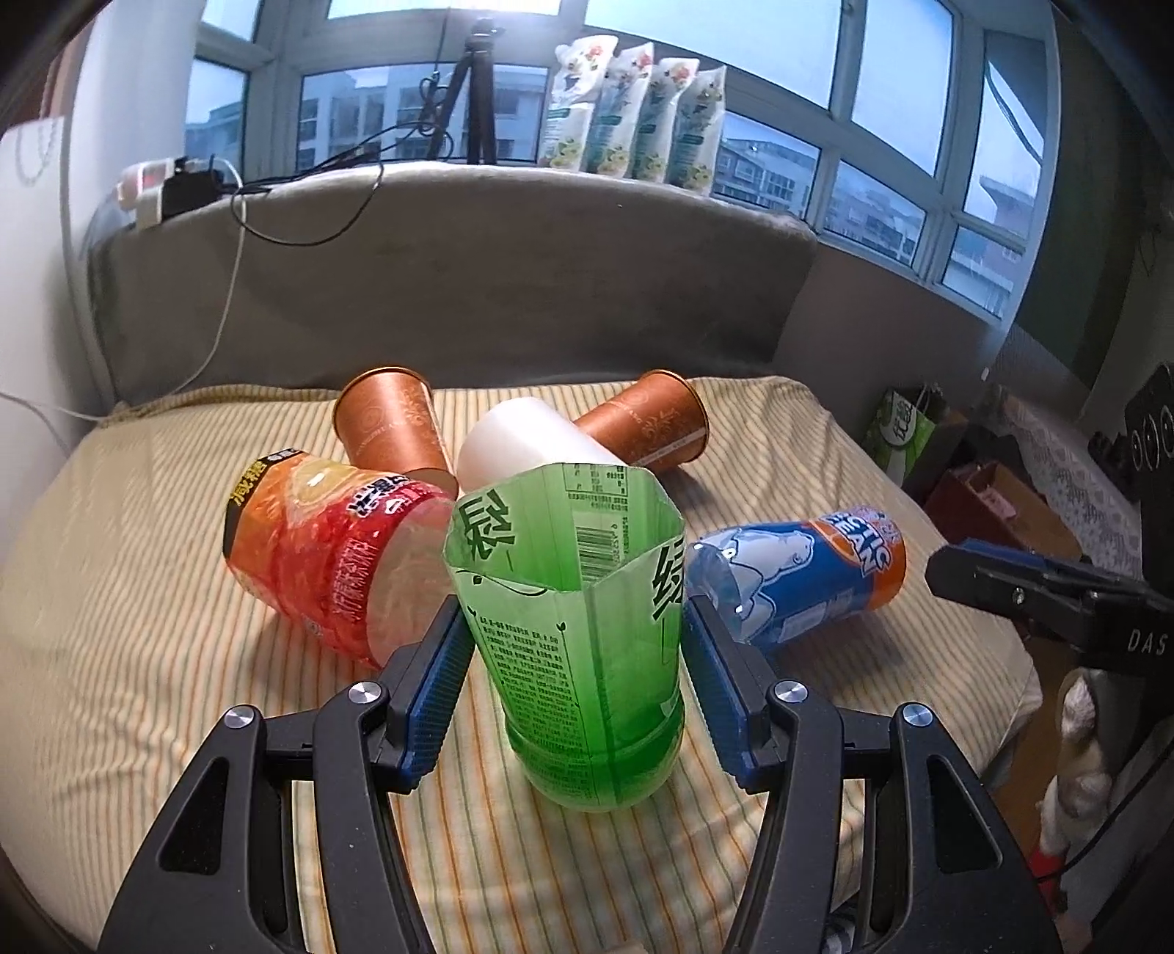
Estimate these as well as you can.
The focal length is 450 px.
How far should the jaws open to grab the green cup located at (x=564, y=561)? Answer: about 49 mm
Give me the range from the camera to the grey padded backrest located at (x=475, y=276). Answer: about 375 mm
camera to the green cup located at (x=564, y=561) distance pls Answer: about 139 mm
